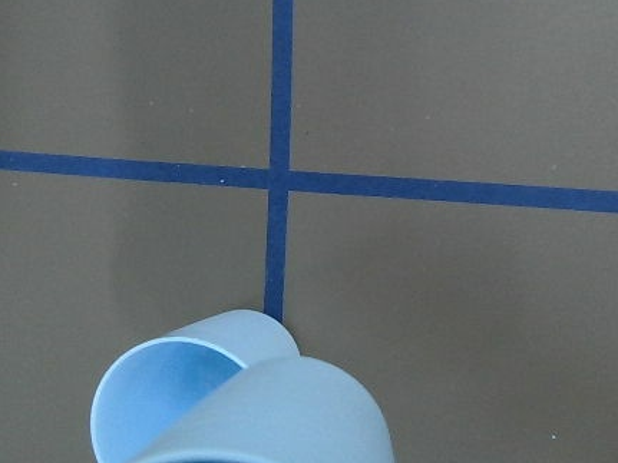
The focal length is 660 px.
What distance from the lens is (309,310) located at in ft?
1.08

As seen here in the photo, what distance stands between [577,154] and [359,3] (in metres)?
0.12

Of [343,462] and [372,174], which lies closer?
[343,462]

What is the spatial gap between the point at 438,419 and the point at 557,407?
5.7 cm

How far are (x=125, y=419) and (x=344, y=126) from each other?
0.531 ft

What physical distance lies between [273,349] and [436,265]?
0.285ft

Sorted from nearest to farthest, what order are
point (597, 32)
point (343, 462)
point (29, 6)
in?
point (343, 462)
point (597, 32)
point (29, 6)

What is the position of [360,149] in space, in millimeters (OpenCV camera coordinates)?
(25, -39, 314)

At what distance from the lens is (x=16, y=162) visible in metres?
0.35

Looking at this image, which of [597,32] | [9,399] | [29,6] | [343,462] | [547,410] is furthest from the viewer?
[9,399]

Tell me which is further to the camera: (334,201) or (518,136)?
(334,201)

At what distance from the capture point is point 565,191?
298 millimetres

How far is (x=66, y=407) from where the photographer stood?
365 millimetres

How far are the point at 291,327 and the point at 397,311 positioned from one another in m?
0.05

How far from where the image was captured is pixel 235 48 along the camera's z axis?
0.32m

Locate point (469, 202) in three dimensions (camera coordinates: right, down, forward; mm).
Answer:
(76, -13, 307)

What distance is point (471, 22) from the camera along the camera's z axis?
0.30 meters

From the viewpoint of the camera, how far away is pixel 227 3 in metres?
0.32

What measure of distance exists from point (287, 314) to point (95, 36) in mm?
169

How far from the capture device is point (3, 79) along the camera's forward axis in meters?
0.34

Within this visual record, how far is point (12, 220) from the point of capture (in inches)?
14.01

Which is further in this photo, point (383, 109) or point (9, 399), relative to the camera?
point (9, 399)

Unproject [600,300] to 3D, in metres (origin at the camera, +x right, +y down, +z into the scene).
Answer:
(0.135, 0.032, 0.302)
